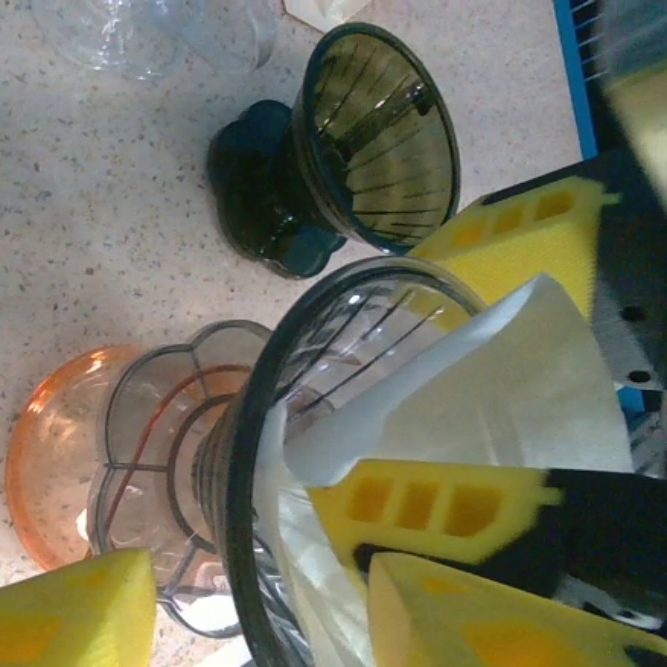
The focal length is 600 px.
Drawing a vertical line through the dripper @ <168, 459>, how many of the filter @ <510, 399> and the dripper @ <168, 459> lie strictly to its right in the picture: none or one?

one

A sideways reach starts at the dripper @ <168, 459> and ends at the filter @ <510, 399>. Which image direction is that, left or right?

right

